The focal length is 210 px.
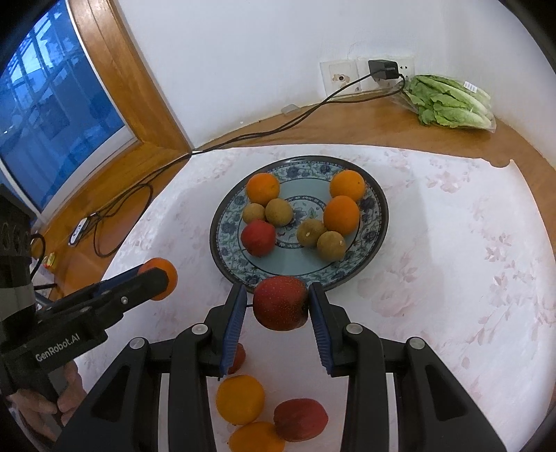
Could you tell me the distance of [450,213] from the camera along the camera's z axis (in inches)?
6.59

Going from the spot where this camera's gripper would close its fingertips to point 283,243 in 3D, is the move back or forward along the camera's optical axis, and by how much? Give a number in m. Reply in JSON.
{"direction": "forward", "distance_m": 0.071}

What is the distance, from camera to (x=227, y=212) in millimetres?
237

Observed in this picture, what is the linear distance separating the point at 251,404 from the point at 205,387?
78mm

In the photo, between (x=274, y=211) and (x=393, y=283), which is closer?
(x=393, y=283)

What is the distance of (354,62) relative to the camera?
13.48 inches

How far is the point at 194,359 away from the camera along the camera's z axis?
61 mm

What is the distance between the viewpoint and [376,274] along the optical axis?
16.1 cm

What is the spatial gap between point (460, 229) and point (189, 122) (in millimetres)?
503

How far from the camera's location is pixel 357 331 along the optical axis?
0.075 m

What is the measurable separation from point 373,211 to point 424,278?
7.8cm

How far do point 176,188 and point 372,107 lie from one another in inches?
16.12

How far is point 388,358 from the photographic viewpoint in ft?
0.209

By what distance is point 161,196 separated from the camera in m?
0.336

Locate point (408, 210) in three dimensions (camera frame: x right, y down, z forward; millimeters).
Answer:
(130, -24, 187)

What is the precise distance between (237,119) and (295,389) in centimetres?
48.0

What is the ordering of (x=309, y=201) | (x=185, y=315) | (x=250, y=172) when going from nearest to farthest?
1. (x=185, y=315)
2. (x=309, y=201)
3. (x=250, y=172)

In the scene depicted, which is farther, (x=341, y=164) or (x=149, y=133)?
(x=149, y=133)

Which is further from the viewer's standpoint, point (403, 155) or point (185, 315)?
point (403, 155)

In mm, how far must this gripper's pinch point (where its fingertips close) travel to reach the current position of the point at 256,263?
68

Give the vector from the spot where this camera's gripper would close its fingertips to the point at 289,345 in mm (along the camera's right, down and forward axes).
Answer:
(7, 48, 18)

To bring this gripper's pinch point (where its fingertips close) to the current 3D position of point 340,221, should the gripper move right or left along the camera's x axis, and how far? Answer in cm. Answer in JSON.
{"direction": "right", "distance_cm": 4.9}

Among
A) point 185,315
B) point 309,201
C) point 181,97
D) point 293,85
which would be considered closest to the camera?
point 185,315

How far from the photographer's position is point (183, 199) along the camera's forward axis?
30.6cm

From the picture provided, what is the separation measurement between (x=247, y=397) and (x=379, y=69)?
0.549m

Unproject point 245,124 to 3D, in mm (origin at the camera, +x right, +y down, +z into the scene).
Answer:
(-75, -246, 432)

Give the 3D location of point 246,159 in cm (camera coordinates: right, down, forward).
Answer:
(-5.2, -12.2, 33.2)
